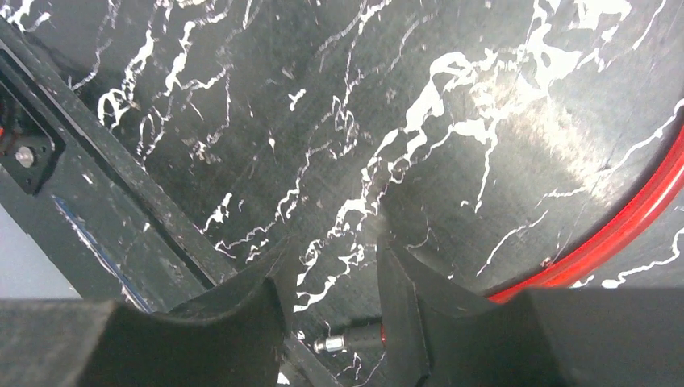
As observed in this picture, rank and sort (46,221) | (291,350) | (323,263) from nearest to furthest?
(323,263) → (291,350) → (46,221)

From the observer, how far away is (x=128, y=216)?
0.30 metres

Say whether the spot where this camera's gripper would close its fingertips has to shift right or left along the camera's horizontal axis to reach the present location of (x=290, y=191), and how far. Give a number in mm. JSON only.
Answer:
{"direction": "left", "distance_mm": 28}

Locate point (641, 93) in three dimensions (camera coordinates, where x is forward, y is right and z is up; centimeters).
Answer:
(17.2, 14.9, 5.1)

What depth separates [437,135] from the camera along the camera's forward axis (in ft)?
0.68

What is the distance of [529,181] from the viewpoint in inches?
7.63

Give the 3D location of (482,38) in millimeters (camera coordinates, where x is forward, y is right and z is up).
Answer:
(191, 77, 88)

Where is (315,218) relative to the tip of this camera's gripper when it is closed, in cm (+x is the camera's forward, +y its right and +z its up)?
(9.2, -1.1, 0.3)

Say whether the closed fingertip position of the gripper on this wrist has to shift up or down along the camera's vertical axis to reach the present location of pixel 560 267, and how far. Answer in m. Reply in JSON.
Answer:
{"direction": "down", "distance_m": 0.021}

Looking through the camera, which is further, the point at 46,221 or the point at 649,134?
the point at 46,221

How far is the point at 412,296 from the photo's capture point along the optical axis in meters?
0.08

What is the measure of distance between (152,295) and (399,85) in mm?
271

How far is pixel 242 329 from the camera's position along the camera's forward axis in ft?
0.21

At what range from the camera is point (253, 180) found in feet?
0.83

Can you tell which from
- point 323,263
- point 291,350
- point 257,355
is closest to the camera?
point 257,355

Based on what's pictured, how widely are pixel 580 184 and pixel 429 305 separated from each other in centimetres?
16.1

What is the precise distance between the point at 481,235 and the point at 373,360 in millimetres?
115

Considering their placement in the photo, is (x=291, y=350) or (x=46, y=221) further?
(x=46, y=221)

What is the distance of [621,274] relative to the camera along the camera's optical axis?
0.19 meters

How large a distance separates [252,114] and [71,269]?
251 millimetres

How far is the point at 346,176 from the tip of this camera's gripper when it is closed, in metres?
0.09

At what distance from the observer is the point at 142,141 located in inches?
11.15

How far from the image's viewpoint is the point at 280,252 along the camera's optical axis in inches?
4.70

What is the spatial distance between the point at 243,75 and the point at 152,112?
89 millimetres

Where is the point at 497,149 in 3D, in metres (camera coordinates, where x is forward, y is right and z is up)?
(0.197, 0.088, 0.027)

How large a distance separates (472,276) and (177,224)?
0.751 feet

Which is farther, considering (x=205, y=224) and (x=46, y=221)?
(x=46, y=221)
